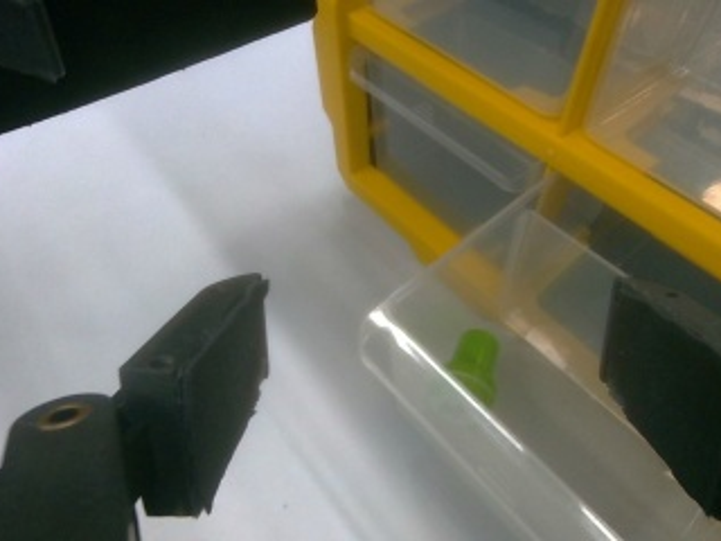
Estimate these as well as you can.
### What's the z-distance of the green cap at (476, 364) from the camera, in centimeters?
20 centimeters

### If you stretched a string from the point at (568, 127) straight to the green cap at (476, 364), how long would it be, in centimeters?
10 centimeters

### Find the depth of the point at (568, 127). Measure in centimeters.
16 centimeters

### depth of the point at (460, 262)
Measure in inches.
7 inches

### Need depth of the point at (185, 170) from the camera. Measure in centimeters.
34 centimeters

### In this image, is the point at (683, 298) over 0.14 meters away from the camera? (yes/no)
No

